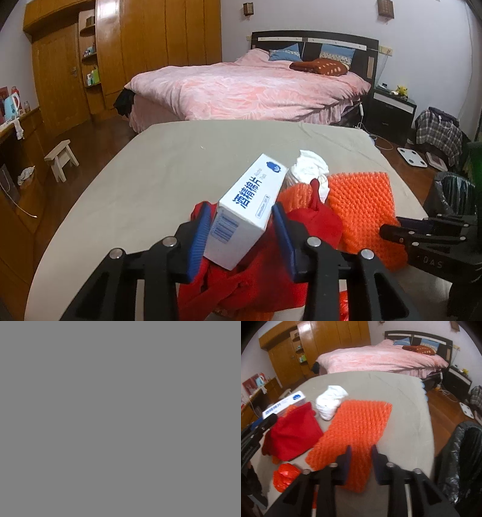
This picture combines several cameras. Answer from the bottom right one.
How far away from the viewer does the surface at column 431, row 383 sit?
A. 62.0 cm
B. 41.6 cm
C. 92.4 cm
C.
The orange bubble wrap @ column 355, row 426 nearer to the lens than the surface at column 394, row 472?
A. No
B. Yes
A.
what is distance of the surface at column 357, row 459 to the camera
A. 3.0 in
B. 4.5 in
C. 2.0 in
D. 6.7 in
B.
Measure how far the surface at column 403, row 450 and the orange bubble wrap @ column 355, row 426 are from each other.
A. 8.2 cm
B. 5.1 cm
A.
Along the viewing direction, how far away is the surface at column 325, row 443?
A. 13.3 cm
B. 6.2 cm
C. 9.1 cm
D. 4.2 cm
A.
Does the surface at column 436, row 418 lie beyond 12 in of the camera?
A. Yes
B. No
A.
